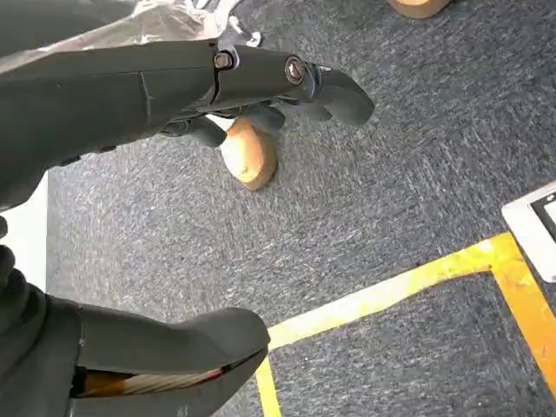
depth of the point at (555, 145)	507 mm.
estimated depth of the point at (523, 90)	542 mm.
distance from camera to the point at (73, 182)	1319 mm.
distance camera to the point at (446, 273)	554 mm.
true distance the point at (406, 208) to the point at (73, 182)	1192 mm.
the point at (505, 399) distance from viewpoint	486 mm.
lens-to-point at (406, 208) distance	606 mm.
